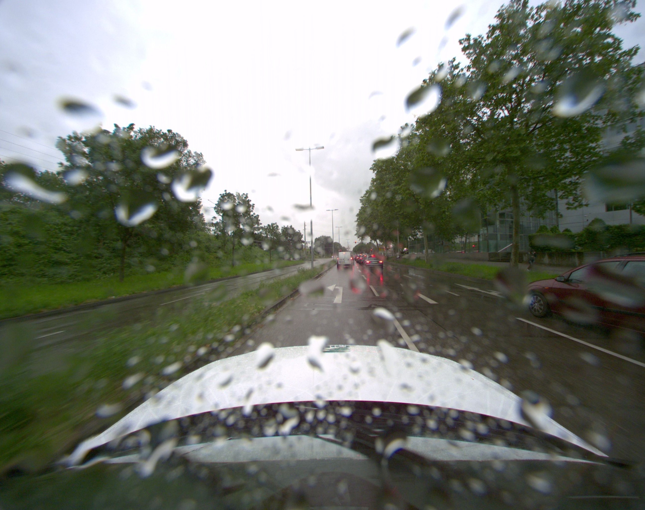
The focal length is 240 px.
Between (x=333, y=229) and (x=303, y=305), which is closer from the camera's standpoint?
(x=303, y=305)

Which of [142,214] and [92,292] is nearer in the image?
[92,292]

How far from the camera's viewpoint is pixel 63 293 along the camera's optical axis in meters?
10.2

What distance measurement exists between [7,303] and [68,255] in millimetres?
12275

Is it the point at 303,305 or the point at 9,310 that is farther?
the point at 9,310

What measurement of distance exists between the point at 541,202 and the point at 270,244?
125 feet

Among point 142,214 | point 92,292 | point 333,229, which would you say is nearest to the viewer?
point 92,292

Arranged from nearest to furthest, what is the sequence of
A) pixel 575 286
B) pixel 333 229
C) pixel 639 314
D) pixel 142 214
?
pixel 639 314 < pixel 575 286 < pixel 142 214 < pixel 333 229

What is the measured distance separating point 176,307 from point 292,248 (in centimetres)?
5529

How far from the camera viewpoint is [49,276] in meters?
14.2

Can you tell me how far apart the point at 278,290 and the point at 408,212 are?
30077mm

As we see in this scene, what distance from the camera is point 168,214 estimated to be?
15842 millimetres

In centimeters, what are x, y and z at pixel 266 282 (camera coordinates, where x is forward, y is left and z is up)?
(969, 241, -114)

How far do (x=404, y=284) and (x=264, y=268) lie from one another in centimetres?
2049

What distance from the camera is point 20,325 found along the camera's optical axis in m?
7.43

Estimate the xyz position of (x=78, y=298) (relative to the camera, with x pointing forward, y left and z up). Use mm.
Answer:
(9333, 9613, -1723)

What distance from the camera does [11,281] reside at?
40.5 ft

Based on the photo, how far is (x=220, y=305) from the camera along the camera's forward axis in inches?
208

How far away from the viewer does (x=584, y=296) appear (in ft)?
15.0

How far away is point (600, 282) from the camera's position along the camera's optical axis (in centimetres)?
449

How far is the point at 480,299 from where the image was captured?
7.72 m

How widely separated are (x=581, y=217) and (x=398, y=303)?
52.9 meters

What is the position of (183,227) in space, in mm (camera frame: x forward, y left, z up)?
(16050, 9535, 1715)
